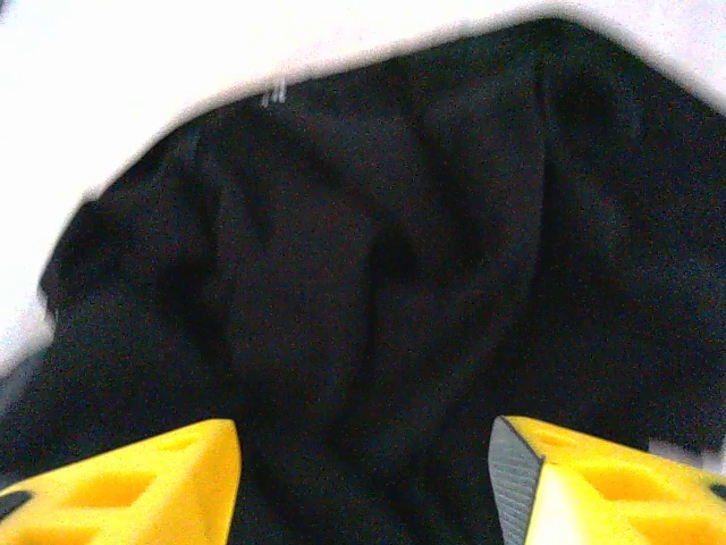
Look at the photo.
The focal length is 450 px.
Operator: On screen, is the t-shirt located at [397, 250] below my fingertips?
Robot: No.
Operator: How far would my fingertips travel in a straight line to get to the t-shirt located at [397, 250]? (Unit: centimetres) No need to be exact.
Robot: Approximately 10 centimeters.
